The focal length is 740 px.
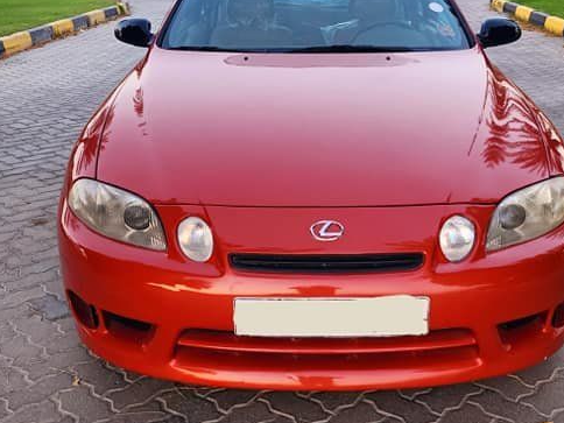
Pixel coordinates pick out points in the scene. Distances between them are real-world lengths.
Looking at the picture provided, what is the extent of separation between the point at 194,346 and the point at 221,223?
36 cm

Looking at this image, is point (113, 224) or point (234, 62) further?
point (234, 62)

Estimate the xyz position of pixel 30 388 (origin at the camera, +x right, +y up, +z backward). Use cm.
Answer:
(-86, -61, -259)

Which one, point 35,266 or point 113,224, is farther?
point 35,266

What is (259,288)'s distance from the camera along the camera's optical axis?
202 centimetres

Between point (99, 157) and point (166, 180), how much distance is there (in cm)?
33

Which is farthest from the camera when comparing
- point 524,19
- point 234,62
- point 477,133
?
point 524,19

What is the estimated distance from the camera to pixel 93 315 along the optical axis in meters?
2.30

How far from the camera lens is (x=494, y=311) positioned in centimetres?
209

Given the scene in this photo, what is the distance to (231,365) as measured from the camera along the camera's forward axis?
2.11 metres

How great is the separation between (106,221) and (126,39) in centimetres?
172

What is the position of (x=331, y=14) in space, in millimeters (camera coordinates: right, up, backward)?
(239, 946, -3495)

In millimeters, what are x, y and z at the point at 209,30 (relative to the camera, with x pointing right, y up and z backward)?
(-344, 859, -3484)

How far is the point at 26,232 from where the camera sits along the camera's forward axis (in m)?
3.90

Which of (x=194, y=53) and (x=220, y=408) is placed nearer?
(x=220, y=408)

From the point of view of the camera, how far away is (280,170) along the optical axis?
2232 mm

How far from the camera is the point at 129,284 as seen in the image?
7.05 ft

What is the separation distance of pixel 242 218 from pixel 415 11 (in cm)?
192

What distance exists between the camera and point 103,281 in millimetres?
2204

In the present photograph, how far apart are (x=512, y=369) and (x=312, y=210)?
765mm

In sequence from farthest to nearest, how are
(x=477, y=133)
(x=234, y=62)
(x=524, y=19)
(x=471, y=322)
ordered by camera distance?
(x=524, y=19) > (x=234, y=62) > (x=477, y=133) > (x=471, y=322)

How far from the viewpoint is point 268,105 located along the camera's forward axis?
8.71 ft

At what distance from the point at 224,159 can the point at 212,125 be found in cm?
25
